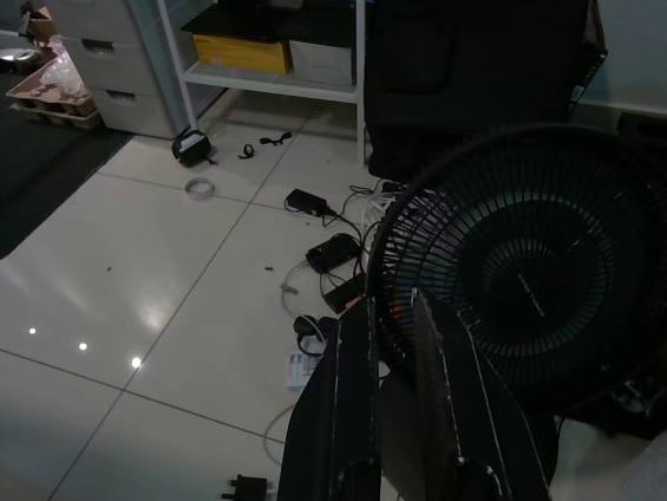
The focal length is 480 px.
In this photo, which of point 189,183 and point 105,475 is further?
point 189,183

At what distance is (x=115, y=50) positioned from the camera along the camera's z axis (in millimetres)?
1287

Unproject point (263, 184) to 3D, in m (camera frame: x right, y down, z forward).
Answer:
(-0.187, -0.178, 1.319)

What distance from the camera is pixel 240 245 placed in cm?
118.1

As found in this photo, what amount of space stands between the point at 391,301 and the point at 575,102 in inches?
28.61

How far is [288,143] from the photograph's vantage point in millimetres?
1432

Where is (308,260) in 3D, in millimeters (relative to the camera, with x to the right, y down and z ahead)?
(-56, 23, 1115)

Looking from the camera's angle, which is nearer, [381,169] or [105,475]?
[105,475]

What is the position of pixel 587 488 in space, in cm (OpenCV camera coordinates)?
(42.1, 39.4, 78.3)

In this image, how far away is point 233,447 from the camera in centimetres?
87.1

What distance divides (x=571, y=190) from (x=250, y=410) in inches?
27.28

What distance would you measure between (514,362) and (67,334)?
36.47 inches

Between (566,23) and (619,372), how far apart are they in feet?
2.329

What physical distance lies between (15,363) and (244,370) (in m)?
0.475

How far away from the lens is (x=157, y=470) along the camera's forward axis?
33.80 inches

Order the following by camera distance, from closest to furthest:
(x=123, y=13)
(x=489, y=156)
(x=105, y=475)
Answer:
1. (x=489, y=156)
2. (x=105, y=475)
3. (x=123, y=13)

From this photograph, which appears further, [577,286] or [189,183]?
[189,183]

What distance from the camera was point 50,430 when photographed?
918 mm

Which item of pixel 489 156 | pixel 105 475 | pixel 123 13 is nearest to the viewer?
pixel 489 156

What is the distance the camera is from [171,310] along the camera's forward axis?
1.072 metres

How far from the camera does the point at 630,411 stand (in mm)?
833

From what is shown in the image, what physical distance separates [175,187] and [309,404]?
134.9cm

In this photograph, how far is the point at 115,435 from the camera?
904 millimetres
